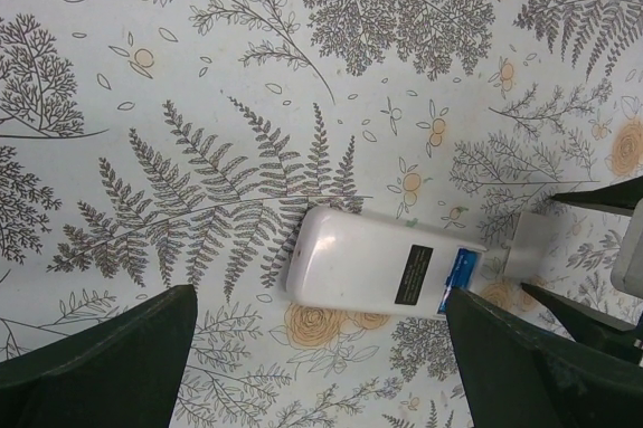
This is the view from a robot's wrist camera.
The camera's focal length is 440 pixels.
By how much, and which way, is the patterned cloth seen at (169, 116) off to the side of the gripper? Measure in cm. Count right as positive.
-6.9

